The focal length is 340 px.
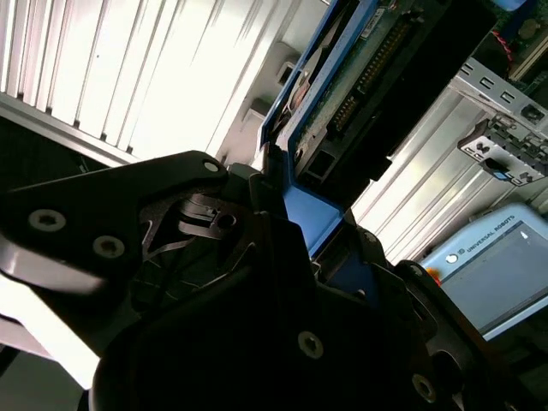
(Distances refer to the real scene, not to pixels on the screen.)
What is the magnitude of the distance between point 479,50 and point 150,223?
0.941 feet

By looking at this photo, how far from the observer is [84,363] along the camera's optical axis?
64mm

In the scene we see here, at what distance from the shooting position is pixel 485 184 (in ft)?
1.63

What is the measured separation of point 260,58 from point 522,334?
2.16 metres

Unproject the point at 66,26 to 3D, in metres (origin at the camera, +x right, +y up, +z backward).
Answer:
(-0.256, 0.219, -0.415)

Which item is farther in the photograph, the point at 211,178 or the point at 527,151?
the point at 527,151

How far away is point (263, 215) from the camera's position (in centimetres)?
9.6

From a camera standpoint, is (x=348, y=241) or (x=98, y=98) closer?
(x=348, y=241)

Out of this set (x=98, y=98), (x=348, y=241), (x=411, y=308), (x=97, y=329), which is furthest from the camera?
(x=98, y=98)

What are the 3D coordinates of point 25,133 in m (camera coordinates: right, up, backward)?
(-1.009, 0.288, -1.364)

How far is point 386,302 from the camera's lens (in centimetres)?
9.0

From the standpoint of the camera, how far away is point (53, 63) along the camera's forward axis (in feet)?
1.44

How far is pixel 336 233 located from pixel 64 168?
1.60 metres

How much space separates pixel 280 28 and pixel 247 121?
120mm

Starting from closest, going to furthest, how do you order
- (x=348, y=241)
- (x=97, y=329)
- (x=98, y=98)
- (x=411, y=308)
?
(x=97, y=329) → (x=411, y=308) → (x=348, y=241) → (x=98, y=98)

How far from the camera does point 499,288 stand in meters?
0.55

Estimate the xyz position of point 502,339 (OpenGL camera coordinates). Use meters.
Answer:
(1.269, -0.752, -1.852)

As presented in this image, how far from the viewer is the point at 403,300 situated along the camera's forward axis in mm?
95

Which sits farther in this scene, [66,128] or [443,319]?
[66,128]

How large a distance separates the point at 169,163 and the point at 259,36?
36.6cm

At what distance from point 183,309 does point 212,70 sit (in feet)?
1.37

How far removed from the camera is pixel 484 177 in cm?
49.2

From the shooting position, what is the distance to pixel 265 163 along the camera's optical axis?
0.14 meters
